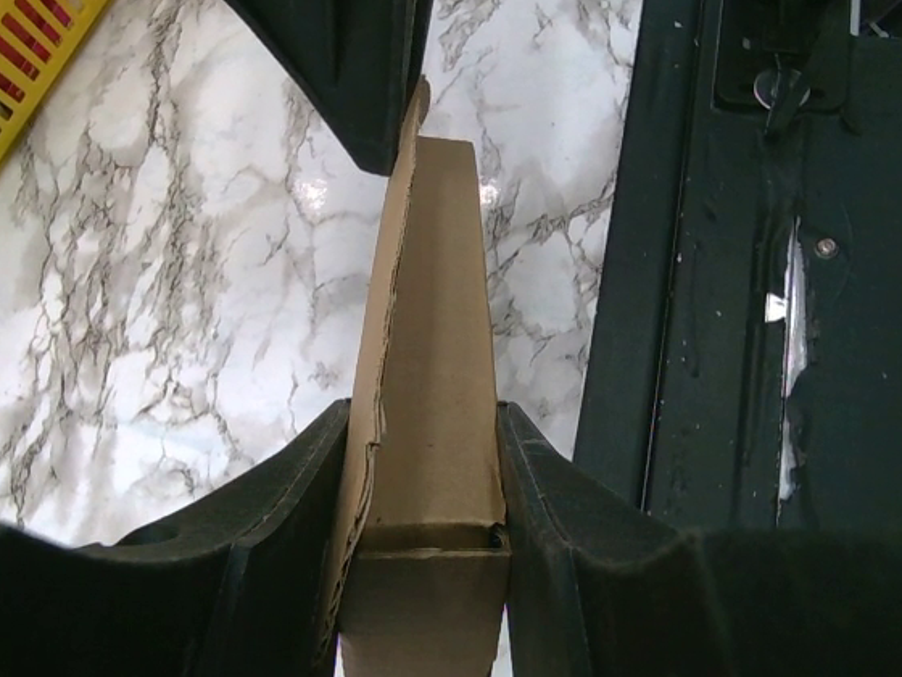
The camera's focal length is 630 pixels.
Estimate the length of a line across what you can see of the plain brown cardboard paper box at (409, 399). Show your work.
Real span ~ 3.0 cm
Opposite edges: (354, 394), (495, 409)
Span in the image = sqrt((495 - 354)**2 + (409 - 394)**2) = 142 px
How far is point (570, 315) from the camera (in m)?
0.344
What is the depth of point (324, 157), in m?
0.394
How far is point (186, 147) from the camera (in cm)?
41.1
